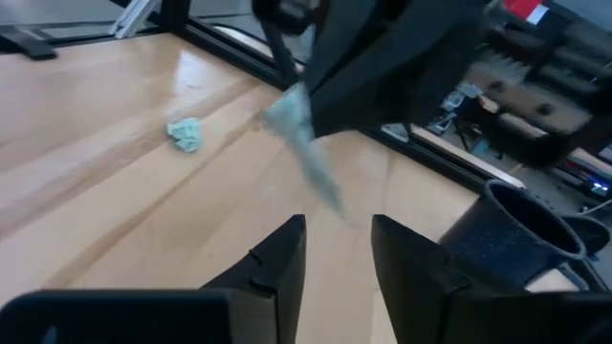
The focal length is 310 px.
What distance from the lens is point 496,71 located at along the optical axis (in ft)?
0.439

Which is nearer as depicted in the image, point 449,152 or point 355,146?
point 355,146

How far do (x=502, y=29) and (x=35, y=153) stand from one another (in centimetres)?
30.6

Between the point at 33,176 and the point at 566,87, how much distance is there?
0.313 metres

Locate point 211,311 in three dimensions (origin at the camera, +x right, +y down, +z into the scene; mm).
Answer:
(-11, 16, 35)

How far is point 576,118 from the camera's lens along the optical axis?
12.5cm

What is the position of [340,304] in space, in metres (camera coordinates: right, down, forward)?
(0.026, 0.099, 0.235)

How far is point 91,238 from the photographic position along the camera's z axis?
0.645 feet

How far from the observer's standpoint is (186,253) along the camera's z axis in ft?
0.708

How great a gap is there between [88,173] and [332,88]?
217 mm

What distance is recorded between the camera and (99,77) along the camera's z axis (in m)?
0.334

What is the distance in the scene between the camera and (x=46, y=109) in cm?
26.7

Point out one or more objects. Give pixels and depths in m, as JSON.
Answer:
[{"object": "black mug", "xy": [521, 229], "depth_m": 0.266}, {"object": "crumpled sachet", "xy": [186, 134], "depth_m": 0.310}]

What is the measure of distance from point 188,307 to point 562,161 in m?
0.164

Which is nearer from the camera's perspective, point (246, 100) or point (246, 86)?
point (246, 100)

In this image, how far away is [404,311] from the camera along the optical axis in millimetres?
78

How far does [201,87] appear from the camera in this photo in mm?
409

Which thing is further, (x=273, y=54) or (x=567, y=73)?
(x=273, y=54)
